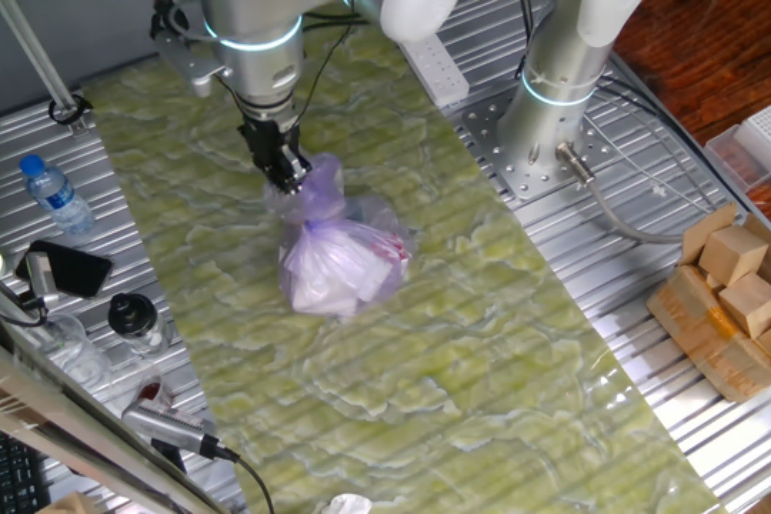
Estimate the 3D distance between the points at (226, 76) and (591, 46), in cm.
54.6
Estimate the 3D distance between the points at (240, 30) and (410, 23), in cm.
16.9
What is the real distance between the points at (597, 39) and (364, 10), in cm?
45.6
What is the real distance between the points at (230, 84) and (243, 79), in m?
0.027
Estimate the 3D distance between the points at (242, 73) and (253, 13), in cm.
8.6
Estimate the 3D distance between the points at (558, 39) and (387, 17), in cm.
44.4
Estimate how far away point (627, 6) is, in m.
0.916
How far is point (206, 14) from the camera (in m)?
0.665
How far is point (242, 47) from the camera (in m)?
0.684
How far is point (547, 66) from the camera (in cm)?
102.5
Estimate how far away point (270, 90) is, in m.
0.731
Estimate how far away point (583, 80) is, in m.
1.034
